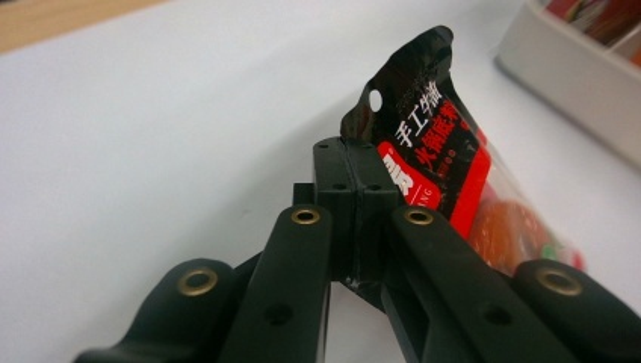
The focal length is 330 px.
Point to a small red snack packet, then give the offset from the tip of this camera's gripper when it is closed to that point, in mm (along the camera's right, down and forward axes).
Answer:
(442,155), offset (45, -6, 26)

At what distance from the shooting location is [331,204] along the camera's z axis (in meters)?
0.090

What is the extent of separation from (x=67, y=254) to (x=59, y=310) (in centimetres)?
2.3

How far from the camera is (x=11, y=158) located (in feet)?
0.504

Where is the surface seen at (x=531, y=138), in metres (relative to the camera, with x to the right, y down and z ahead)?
(0.144, -0.030, 0.223)

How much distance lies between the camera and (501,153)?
8.25 inches

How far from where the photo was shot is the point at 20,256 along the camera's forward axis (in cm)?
13.3

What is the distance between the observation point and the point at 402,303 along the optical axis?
79mm

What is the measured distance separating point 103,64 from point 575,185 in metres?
0.300

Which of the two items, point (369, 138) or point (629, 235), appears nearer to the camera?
point (369, 138)

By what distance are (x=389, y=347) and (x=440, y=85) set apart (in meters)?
0.111

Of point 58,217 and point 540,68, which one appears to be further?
point 540,68

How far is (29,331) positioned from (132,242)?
44mm

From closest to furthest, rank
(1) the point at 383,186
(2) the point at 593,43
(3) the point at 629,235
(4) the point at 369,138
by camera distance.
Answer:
(1) the point at 383,186 < (4) the point at 369,138 < (3) the point at 629,235 < (2) the point at 593,43

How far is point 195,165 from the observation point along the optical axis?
168mm

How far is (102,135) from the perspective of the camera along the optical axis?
16.8 centimetres

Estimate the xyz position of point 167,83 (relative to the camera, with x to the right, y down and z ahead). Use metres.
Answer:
(-0.090, -0.058, 0.193)

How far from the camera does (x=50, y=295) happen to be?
128mm
